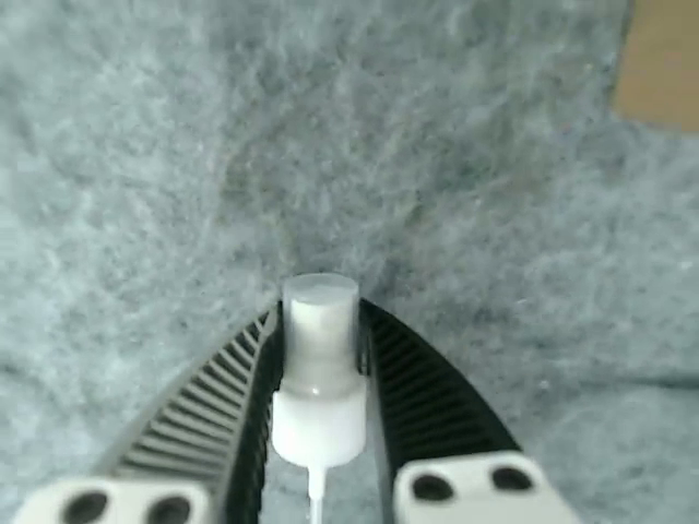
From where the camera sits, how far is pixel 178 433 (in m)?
0.087

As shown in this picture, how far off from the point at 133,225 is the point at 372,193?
59 mm

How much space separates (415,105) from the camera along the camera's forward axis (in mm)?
109

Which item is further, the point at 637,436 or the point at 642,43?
the point at 637,436

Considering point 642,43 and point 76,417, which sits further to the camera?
point 76,417

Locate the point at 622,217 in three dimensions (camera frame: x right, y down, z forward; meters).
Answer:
(0.066, -0.012, 0.119)

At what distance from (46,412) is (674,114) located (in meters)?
0.179

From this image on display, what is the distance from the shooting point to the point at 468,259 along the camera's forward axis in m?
0.124

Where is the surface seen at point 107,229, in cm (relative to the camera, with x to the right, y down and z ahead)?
(-5.9, -0.9, 12.1)

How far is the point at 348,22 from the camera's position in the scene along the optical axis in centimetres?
10.3

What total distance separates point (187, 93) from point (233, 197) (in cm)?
2.5

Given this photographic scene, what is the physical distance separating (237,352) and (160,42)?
6.8 cm

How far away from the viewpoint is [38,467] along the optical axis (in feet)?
0.490

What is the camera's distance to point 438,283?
12.6cm

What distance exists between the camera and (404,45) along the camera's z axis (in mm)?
105

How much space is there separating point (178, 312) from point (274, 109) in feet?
0.191

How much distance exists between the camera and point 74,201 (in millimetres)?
118

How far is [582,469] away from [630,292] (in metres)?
0.060

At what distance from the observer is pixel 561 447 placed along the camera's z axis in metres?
0.147

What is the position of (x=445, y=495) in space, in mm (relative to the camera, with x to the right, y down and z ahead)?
(14, 34, 75)
